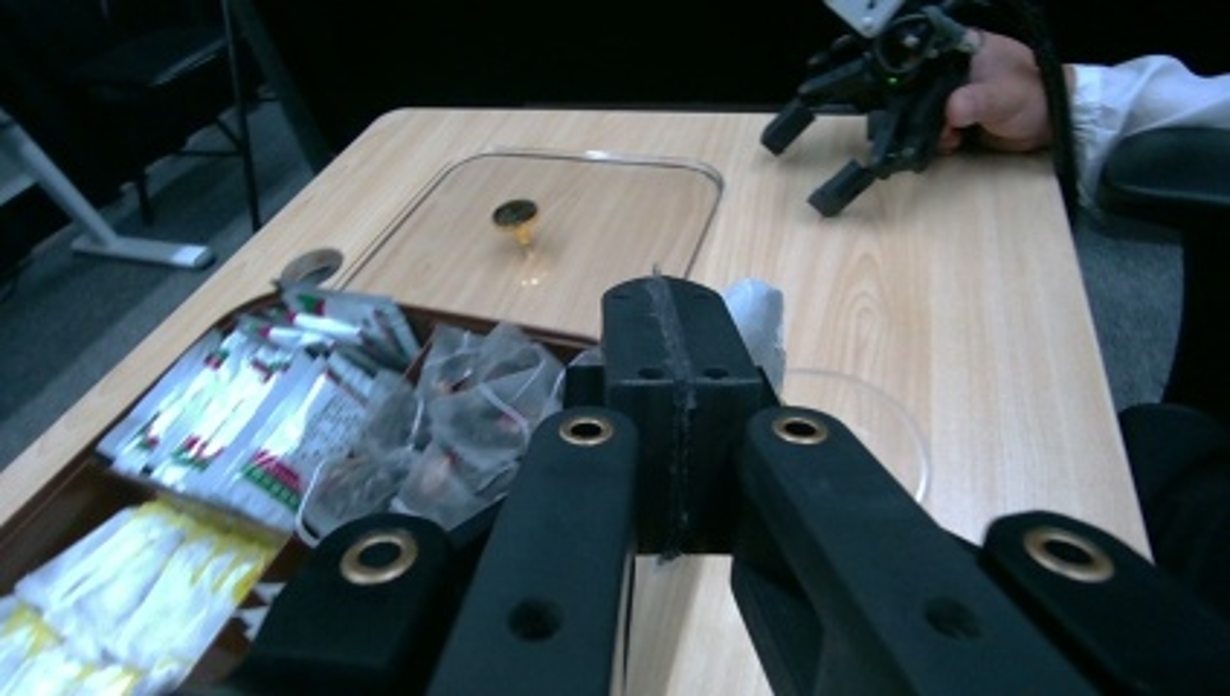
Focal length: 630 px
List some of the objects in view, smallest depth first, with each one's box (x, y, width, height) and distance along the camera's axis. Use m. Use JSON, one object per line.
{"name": "brown tray", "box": [0, 293, 598, 391], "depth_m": 0.295}
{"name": "clear round plate", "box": [780, 368, 151, 134], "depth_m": 0.320}
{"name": "black office chair", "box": [1099, 128, 131, 493], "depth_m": 0.360}
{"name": "small gold black object", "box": [493, 200, 47, 46], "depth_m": 0.427}
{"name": "clear plastic tray", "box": [339, 151, 383, 185], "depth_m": 0.467}
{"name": "black office chair", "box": [0, 0, 261, 229], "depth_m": 1.574}

